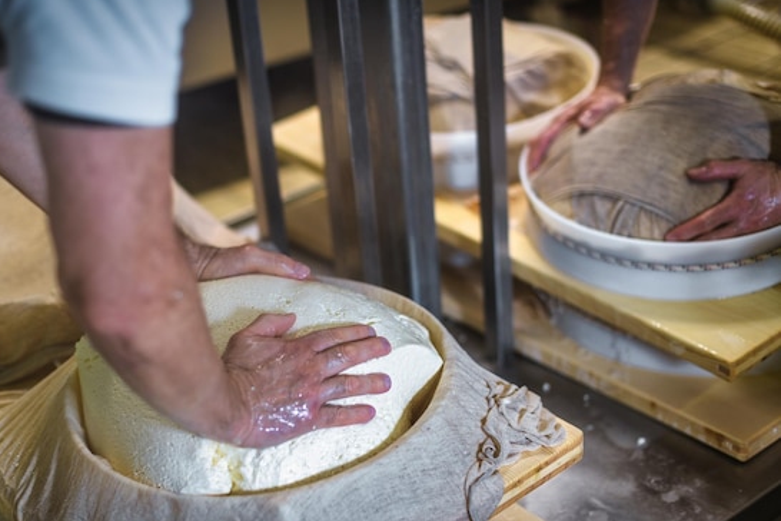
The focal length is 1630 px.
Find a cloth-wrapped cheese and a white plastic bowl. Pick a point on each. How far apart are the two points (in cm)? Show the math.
Cloth-wrapped cheese: pixel (282, 461), depth: about 185.0 cm
White plastic bowl: pixel (517, 132), depth: about 265.1 cm
Offset across the image: about 57.6 cm
Depth offset = 265.1 - 185.0 = 80.1 cm
Distance = sqrt(offset across the image^2 + depth offset^2) = sqrt(57.6^2 + 80.1^2) = 98.7 cm
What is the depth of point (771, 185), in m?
2.28
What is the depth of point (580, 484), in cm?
228.5
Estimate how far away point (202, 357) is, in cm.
166.5
